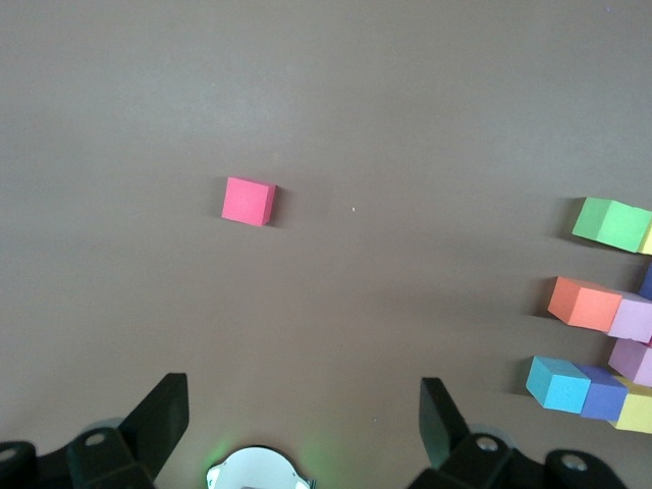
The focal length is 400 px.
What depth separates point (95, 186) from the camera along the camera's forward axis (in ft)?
2.055

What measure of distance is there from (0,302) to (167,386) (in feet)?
2.439

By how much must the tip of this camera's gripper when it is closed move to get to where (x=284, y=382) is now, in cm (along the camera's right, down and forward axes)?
(-6.7, 17.0, 51.9)

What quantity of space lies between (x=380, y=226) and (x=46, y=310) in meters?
0.588

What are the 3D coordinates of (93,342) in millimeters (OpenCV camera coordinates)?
(-412, 164, 684)

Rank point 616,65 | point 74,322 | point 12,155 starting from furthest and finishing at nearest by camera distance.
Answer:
point 74,322 → point 12,155 → point 616,65

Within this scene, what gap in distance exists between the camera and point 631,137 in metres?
0.574

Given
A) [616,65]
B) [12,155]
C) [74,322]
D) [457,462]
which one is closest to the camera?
[457,462]

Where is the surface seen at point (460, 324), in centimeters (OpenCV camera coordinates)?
(21.6, 12.4, 64.6)

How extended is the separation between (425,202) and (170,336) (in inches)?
18.90

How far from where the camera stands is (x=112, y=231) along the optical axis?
641 mm

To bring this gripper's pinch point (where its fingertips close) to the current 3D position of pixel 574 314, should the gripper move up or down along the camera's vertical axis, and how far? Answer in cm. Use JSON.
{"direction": "down", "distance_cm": 3.3}

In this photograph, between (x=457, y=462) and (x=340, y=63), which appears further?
(x=340, y=63)

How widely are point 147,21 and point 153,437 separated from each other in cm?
63.1

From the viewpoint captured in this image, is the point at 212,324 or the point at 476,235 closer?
the point at 476,235

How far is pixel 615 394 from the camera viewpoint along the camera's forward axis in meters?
0.590

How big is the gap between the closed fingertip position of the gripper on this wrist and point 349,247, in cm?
47.0

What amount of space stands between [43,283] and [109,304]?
117 millimetres

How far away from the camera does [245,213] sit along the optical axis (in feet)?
1.857

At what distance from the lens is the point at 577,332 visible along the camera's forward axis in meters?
0.641

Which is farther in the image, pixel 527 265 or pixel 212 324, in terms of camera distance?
pixel 212 324

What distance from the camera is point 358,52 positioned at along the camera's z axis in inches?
22.33

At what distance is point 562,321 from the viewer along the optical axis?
2.085 feet

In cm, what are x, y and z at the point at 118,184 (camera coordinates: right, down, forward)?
(-33.5, -10.2, 62.4)

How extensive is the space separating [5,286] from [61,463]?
0.745m

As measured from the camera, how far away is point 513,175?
59.3cm

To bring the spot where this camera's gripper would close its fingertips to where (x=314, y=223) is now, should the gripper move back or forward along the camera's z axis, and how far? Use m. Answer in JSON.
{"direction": "forward", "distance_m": 0.458}
